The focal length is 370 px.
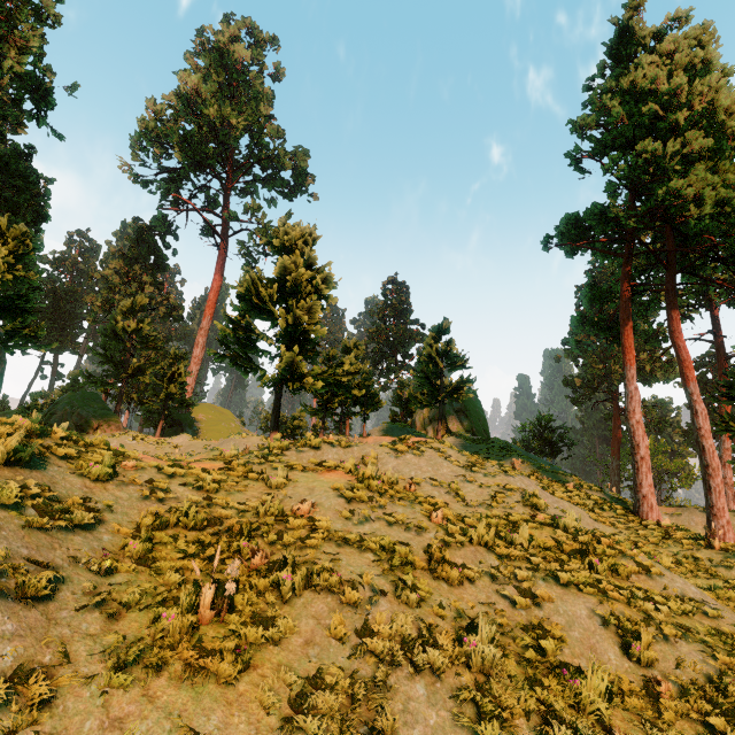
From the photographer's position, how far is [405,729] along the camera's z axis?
3820 millimetres

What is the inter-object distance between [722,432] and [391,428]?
51.3 feet

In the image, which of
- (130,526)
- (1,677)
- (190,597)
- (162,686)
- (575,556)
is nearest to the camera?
(1,677)

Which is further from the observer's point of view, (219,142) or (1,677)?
(219,142)

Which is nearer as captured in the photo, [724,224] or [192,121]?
[724,224]

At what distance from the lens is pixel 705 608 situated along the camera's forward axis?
726 centimetres

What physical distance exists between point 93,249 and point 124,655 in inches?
3394

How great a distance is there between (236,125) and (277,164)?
341 inches

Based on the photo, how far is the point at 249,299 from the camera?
15.4 m

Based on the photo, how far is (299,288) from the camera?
15070mm

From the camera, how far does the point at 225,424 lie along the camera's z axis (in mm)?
41531

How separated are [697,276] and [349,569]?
2050 cm

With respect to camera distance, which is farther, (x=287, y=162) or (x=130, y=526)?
(x=287, y=162)

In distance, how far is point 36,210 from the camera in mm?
30844

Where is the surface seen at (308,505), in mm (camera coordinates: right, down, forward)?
(-1211, 2835, 7527)

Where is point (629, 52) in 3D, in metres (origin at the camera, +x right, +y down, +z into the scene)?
(12.94, -15.55, 18.12)

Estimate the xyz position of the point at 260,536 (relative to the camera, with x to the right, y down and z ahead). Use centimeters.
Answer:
(-193, 304, 661)

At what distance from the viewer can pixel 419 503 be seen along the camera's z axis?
9.20 metres

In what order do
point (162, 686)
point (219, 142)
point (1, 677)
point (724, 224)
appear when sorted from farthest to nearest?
point (219, 142) > point (724, 224) > point (162, 686) > point (1, 677)

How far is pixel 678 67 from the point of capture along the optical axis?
16.1 metres

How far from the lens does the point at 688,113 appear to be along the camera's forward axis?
14750 mm

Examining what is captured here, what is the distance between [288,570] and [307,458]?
577 centimetres

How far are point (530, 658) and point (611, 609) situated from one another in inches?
99.2
